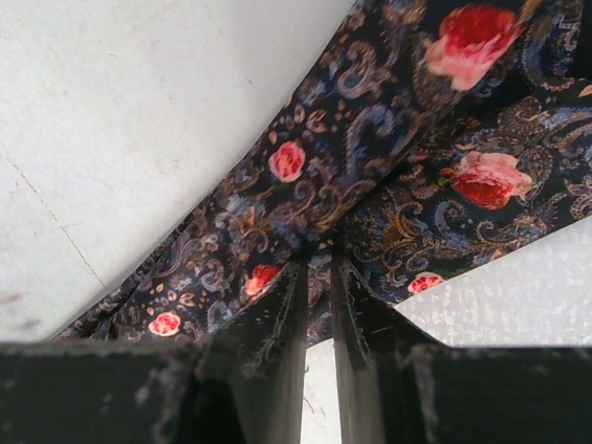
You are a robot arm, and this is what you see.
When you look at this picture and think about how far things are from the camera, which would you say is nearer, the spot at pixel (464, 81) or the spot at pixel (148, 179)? The spot at pixel (464, 81) is the nearer one.
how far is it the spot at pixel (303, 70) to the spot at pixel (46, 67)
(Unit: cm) That's roughly 9.1 cm.
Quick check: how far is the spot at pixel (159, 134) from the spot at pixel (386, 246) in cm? The distance is about 8.2 cm.
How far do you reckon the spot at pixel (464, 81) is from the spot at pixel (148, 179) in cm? It comes to 11.0 cm.
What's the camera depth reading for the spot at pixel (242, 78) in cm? The spot at pixel (242, 78) sits about 13.1 cm away.
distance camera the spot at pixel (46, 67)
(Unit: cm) Somewhere near 15.3 cm.
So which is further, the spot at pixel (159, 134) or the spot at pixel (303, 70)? The spot at pixel (159, 134) is deeper.
